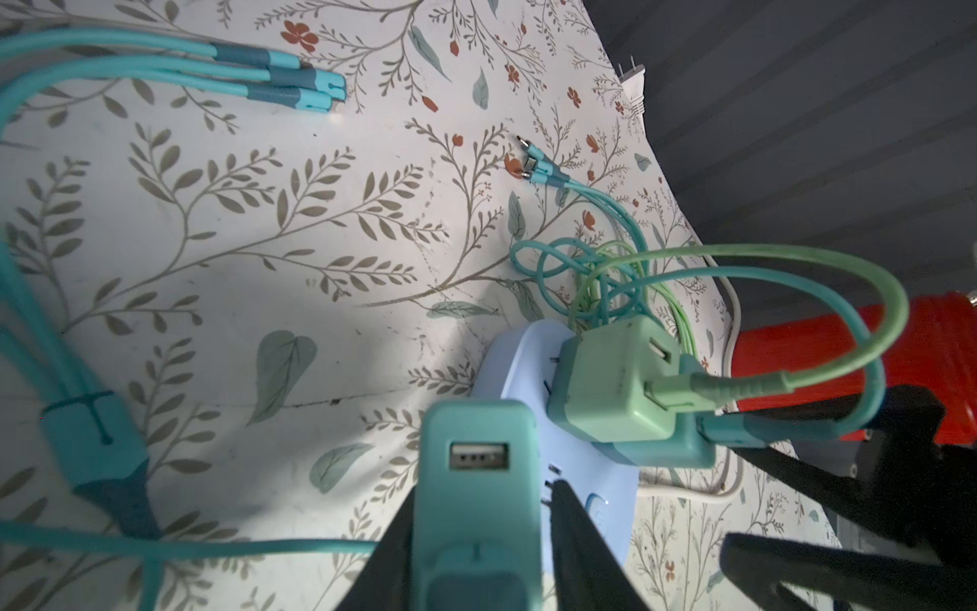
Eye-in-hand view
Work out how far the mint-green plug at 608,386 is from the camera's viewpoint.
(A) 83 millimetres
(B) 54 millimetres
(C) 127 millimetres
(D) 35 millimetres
(C)
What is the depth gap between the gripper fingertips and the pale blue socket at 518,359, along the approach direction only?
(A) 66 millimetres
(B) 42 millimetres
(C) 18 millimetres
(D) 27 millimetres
(A)
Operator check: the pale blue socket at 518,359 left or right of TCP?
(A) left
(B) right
(B)
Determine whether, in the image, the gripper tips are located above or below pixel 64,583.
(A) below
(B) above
(B)
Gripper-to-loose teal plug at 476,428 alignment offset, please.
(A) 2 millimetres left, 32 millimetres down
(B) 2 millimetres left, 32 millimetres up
(B)
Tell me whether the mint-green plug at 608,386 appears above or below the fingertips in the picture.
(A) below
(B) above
(B)
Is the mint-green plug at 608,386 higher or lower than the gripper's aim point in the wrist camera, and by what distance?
5 millimetres up
